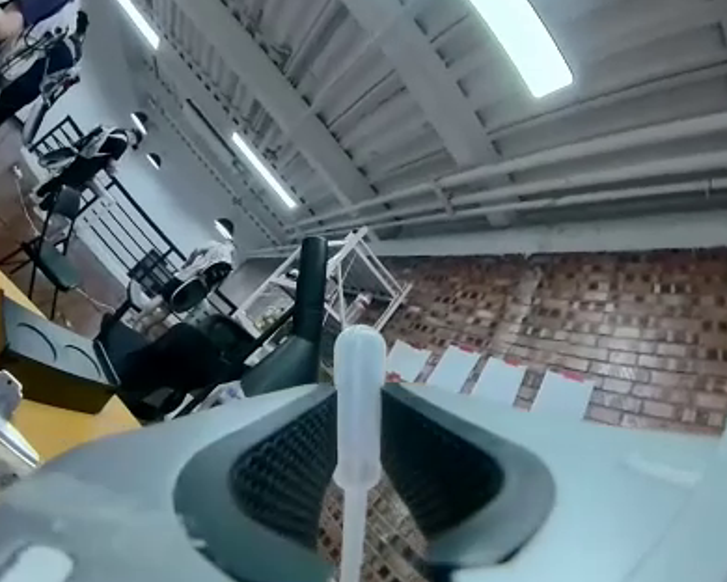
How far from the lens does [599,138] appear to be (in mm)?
1008

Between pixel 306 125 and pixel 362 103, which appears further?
pixel 306 125

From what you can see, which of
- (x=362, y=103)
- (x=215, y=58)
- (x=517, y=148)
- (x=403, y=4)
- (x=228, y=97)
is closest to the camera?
(x=403, y=4)

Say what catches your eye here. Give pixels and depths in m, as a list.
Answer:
- thin plastic pipette (355, 400): 0.112 m

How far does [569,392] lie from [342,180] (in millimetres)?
2766

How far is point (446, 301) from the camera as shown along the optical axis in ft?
6.07

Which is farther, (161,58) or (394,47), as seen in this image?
(161,58)

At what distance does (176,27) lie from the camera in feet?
7.77

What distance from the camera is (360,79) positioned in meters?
1.96

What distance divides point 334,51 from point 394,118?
79.1 cm

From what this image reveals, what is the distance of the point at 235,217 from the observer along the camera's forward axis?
12.816 feet

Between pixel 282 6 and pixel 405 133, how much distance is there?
5.422 feet

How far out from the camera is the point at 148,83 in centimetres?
291.3

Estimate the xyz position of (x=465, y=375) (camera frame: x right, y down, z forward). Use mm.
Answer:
(505, 432, 1386)

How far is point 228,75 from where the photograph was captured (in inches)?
107.56

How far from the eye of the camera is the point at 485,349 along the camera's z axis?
1411 mm

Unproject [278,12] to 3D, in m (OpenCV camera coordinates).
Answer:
(-0.758, -2.500, 1.741)

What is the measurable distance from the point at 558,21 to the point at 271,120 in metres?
3.20
